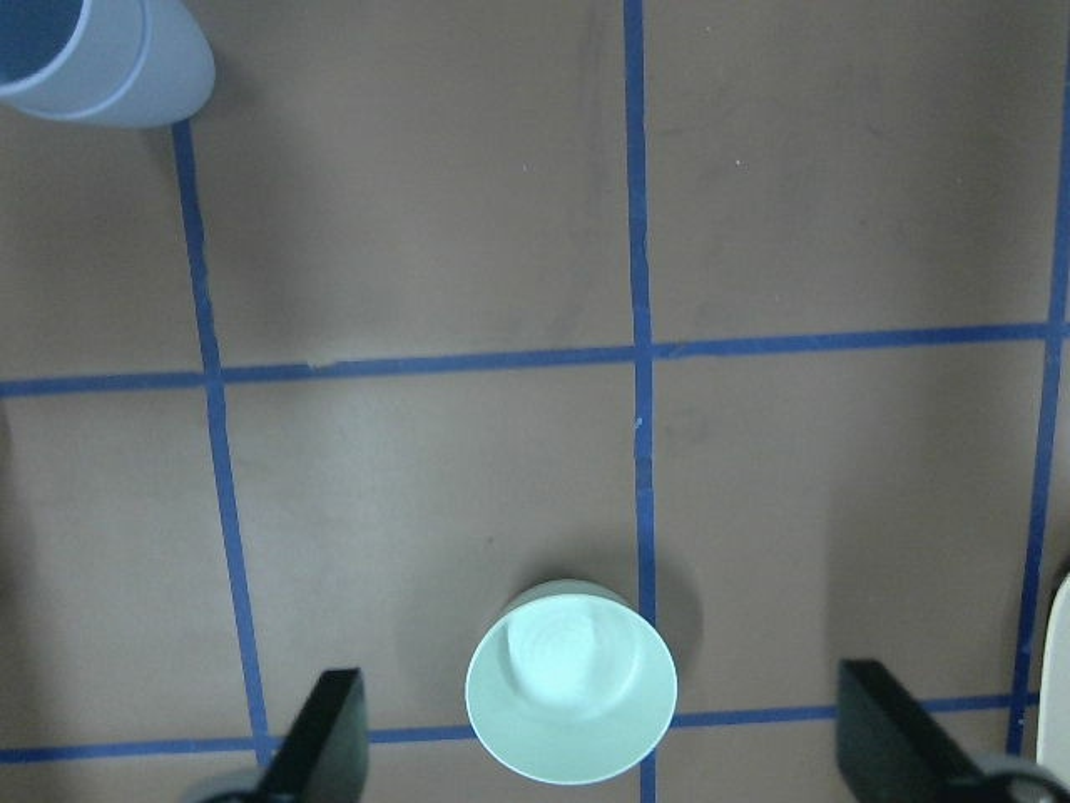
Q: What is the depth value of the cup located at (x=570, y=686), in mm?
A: ~487 mm.
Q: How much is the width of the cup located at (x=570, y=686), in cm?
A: ~11.4 cm.
